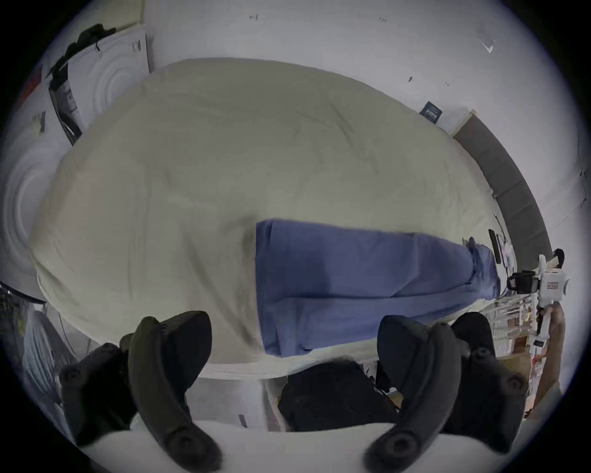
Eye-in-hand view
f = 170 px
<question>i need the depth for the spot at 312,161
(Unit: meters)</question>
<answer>Around 0.274m</answer>
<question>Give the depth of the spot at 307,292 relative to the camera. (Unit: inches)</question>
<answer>Around 7.7in</answer>
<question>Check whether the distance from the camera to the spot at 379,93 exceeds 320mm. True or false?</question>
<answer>True</answer>
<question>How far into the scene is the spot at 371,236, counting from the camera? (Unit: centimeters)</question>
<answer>Around 24.7cm</answer>
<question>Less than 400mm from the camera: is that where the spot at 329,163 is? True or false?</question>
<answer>True</answer>
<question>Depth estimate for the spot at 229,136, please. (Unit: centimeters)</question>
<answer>Around 25.7cm</answer>
